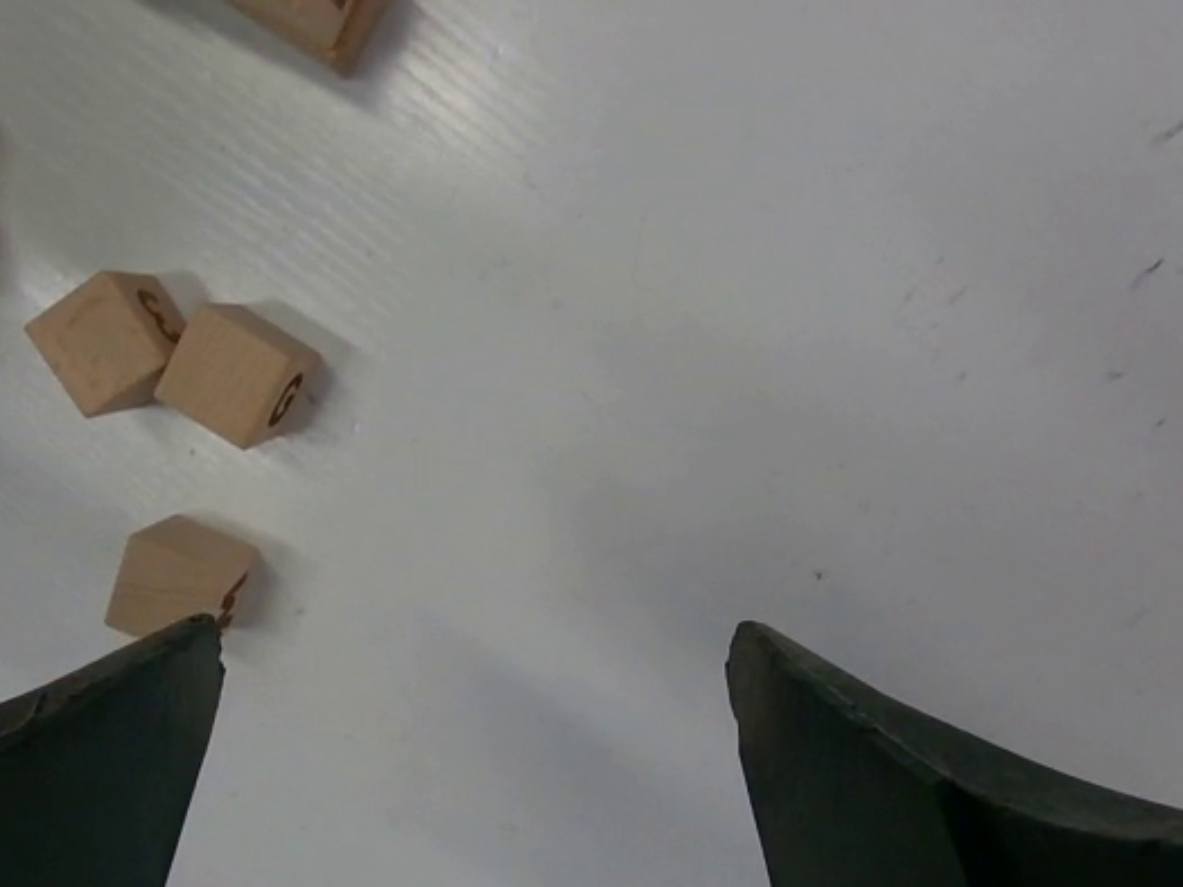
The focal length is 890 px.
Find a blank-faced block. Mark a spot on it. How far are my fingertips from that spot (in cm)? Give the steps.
Where the fingertips would meet: at (471, 638), depth ≈ 14.9 cm
Blank-faced block: at (238, 373), depth ≈ 23.9 cm
Forward = object depth − fingertip depth = 23.9 − 14.9 = 9.0 cm
Right of the fingertips ≈ -6.6 cm
Down from the fingertips ≈ -6.0 cm
Straight-line distance = √(forward² + right² + down²) = √(9.0² + (-6.6)² + (-6.0)²) = 12.7 cm
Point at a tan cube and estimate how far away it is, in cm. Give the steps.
Pixel: (186, 567)
Opposite edges: (122, 561), (233, 606)
Size in the image = √((233 − 122)² + (606 − 561)²) = 120 px
True size ≈ 3.3 cm
Distance from the camera = focal length × true size ÷ size in the image = 890 × 3.3 ÷ 120 = 24.5 cm
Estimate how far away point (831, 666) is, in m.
0.116
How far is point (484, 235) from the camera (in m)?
0.255
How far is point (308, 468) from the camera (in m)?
0.273
